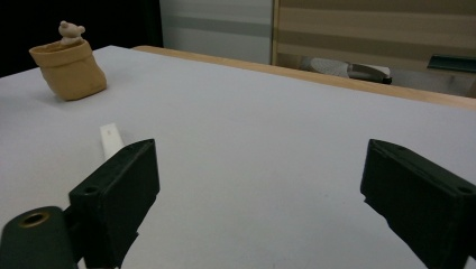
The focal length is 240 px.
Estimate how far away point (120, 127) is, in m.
0.314
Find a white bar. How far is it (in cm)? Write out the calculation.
Pixel: (111, 138)
Endpoints: (102, 143), (121, 139)
Size in the image = sqrt((121 - 102)^2 + (143 - 139)^2) = 19 px
True size ≈ 1.9 cm
Distance = focal length * true size / size in the image = 240 * 1.9 / 19 = 24.0 cm
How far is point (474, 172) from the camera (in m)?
0.228
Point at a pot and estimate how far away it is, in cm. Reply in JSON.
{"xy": [69, 68], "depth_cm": 35.6}
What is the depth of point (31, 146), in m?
0.285
